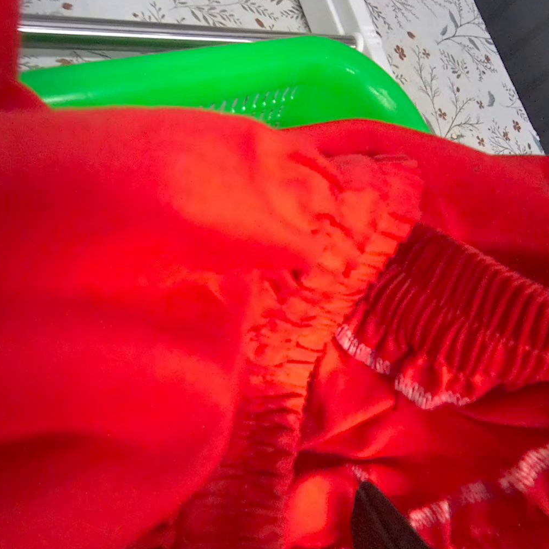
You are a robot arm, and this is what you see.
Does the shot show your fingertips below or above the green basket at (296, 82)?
Below

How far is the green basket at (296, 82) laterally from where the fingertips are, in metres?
Right 0.037 m

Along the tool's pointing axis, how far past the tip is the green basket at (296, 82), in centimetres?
16.2 cm

